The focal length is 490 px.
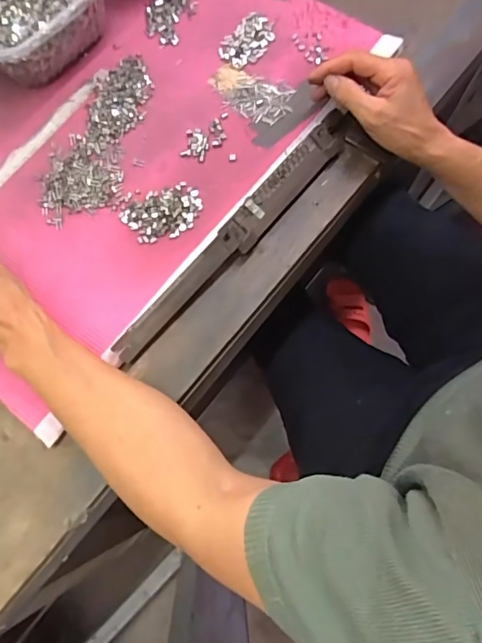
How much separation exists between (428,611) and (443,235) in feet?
1.629

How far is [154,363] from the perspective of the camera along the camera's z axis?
441 mm

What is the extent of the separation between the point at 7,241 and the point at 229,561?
0.348 meters

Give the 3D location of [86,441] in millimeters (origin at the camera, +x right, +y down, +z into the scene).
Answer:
(-117, 91, 374)

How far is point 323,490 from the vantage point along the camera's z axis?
299 millimetres

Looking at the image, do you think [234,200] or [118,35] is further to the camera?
[118,35]

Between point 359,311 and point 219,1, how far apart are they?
71.5cm

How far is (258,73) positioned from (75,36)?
194mm

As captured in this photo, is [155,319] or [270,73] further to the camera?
[270,73]

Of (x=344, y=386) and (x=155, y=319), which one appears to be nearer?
(x=155, y=319)

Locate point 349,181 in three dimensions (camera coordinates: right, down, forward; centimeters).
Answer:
(10.6, -13.8, 48.1)

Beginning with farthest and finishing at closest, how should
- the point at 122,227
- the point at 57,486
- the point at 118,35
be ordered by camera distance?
the point at 118,35
the point at 122,227
the point at 57,486

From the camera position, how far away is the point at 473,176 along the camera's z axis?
1.475 ft

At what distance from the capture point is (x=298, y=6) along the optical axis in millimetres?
527

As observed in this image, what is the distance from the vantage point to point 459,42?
20.16 inches

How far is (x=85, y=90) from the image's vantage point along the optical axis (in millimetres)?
505

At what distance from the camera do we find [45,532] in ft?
1.321

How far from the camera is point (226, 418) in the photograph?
1108 mm

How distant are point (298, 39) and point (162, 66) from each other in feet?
0.489

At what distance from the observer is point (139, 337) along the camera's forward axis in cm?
42.5

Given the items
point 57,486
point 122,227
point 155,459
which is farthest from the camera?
point 122,227

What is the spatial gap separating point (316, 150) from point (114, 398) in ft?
0.967

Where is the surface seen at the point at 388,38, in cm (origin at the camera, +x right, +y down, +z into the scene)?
(15.4, -29.6, 50.7)
